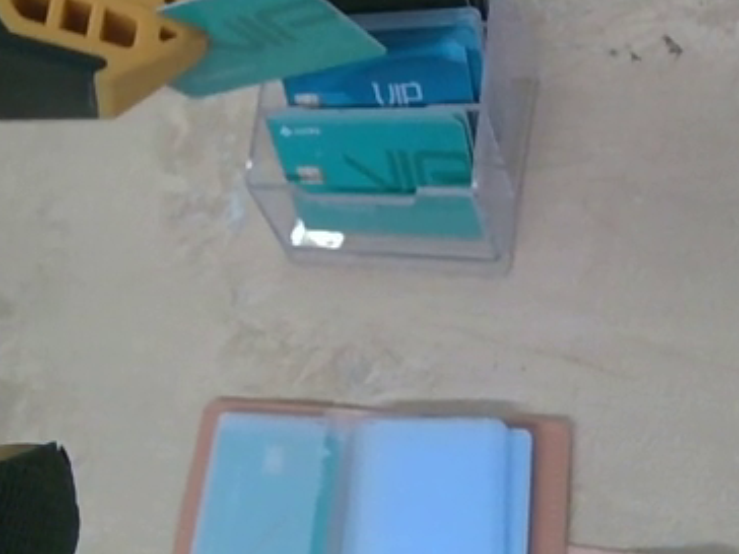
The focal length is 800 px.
- distance from camera to point 498,55, in inches? Digits only.
= 12
- What is the direct line distance between point 524,504 and point 679,33, in inches? Digits only.
= 8
- What's the z-distance of point 506,262 from the camera, in inches? Digits only.
= 13
- Point 524,504 and point 183,477: which is further from the camera?
= point 183,477
- How far off is point 549,220 from whoever took this picture, in inches? Digits only.
= 13
